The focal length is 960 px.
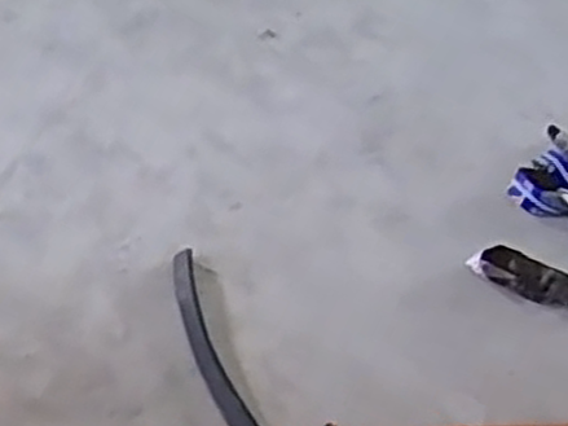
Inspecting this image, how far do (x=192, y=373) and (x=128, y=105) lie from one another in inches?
21.64

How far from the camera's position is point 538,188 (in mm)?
1303

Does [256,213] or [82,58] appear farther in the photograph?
[82,58]

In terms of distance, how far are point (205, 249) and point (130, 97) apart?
36.9 cm

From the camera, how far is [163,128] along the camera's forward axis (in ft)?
4.760

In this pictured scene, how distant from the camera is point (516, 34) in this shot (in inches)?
64.10

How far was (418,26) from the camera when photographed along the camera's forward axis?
164.8cm

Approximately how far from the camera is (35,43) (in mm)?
1604

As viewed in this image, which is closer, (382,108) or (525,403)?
(525,403)

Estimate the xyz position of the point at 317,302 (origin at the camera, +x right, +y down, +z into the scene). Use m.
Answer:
(0.042, 0.110, 1.176)

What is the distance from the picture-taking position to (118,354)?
3.690 feet

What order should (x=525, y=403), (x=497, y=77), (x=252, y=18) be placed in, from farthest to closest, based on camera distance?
(x=252, y=18) > (x=497, y=77) > (x=525, y=403)

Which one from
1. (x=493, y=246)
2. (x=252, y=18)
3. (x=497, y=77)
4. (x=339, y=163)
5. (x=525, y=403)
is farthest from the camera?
(x=252, y=18)

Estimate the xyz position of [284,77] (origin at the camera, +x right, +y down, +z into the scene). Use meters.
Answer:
(0.000, -0.218, 1.546)

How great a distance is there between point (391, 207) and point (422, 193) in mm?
55

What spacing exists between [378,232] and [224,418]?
353 millimetres

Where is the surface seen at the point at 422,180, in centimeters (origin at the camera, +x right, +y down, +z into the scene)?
(19.6, -4.6, 135.2)

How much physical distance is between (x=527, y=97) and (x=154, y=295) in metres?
0.675

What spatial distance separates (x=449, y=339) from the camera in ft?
3.715

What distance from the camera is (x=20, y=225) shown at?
4.260ft

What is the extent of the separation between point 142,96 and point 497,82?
22.02 inches

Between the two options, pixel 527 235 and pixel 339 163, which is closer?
pixel 527 235

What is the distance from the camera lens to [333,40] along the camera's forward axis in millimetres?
1648
